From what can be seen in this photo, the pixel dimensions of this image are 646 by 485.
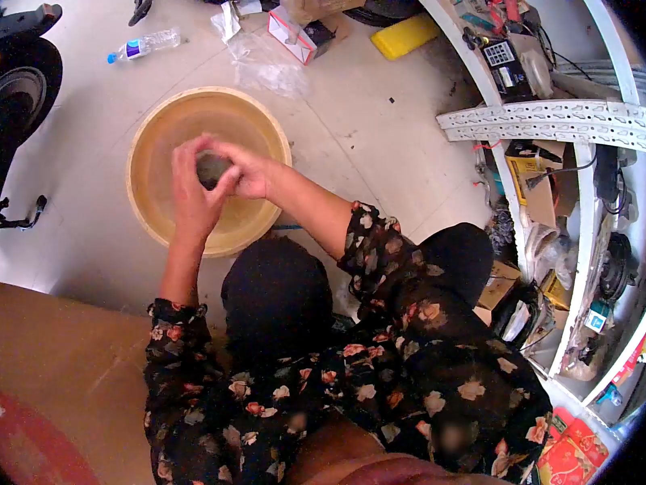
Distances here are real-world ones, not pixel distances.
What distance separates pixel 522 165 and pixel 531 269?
1.700 ft

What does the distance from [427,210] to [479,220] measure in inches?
12.26

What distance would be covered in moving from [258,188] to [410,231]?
61.1cm

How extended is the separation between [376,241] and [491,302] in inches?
30.58

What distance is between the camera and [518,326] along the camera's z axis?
0.734 metres

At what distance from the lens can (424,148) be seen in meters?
0.742

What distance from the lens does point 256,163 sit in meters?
0.331

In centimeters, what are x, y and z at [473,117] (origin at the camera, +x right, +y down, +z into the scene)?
(45.9, -36.3, 57.6)

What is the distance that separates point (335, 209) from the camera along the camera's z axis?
1.114 ft

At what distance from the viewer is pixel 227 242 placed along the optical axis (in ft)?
1.738

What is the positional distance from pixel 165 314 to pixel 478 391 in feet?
1.258

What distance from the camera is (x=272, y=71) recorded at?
52.5 cm

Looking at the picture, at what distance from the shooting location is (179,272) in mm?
296

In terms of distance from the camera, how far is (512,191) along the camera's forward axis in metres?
0.630

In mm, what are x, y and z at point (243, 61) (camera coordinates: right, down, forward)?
(-199, -474, 501)

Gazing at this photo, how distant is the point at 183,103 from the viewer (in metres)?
0.397

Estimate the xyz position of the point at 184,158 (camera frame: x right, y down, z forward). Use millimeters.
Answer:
(-181, -111, 278)
